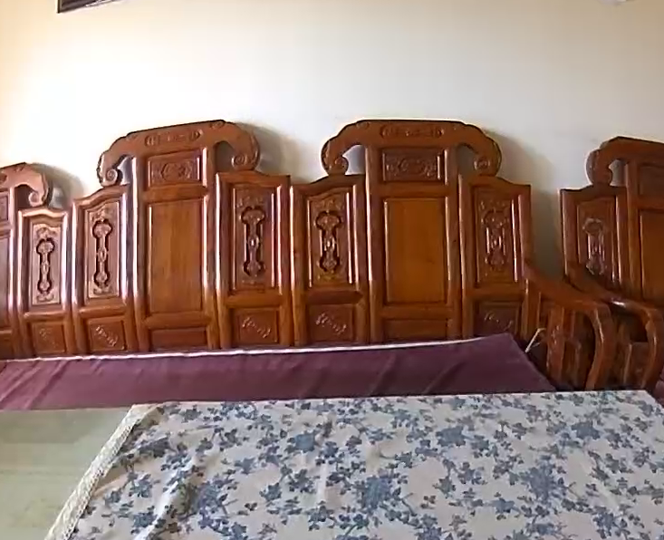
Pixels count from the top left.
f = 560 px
1. Find the depth of the spot at pixel (409, 357). Give it in centimeters.
147
2. Find the depth of the spot at pixel (200, 0). Give it in centimeters.
160
3. Find the depth of the spot at pixel (594, 398). Give it in centimeters.
94
4. Find the depth of the spot at pixel (197, 336). Give it in centimeters.
164
5. Find the depth of the spot at pixel (201, 341). Give it in centimeters.
163
